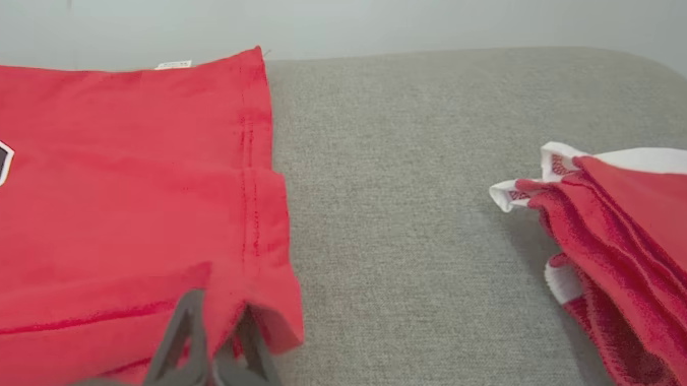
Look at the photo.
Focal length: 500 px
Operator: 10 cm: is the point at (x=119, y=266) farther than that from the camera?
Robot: yep
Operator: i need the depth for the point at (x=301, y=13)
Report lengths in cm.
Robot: 50.4 cm
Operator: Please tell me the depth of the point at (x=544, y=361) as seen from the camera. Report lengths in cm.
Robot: 20.2 cm
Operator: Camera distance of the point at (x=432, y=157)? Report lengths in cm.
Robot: 28.9 cm
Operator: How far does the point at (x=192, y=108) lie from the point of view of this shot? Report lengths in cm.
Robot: 30.5 cm
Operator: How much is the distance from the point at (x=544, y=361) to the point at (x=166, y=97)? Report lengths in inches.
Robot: 10.0 in
